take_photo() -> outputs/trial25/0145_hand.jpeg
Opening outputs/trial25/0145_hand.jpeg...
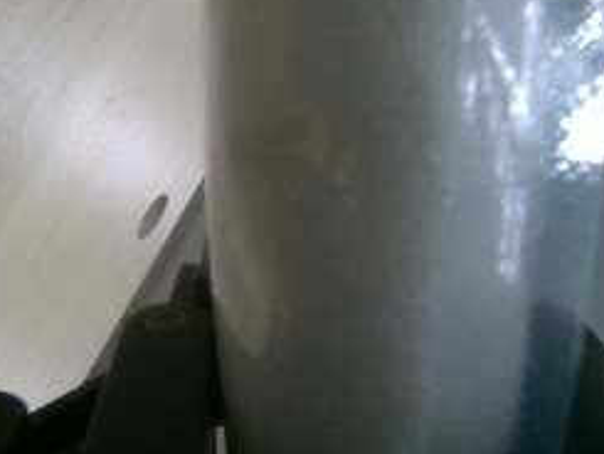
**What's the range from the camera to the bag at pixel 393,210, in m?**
0.057

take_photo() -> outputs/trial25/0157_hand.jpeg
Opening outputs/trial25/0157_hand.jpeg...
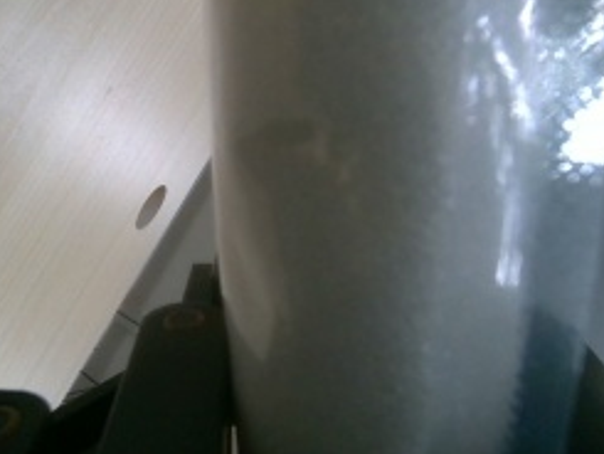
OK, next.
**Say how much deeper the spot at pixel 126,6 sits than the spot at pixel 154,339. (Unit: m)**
0.235

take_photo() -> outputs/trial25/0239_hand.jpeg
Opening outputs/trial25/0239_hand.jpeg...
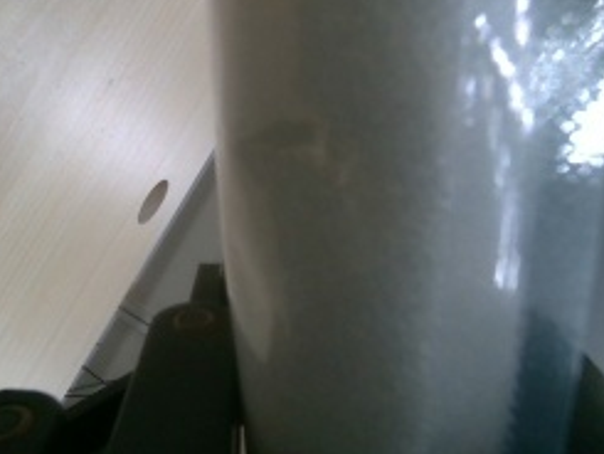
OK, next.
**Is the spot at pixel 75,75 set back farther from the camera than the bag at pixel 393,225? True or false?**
true

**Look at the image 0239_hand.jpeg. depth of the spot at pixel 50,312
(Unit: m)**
0.438

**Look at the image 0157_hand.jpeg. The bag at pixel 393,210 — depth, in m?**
0.056

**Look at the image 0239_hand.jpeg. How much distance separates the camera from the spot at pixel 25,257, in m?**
0.360

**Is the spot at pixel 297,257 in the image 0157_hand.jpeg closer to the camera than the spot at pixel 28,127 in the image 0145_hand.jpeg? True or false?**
true

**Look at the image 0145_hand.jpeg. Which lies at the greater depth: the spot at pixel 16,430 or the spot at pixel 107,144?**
spot at pixel 107,144

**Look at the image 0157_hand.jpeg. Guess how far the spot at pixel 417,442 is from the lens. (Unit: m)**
0.063

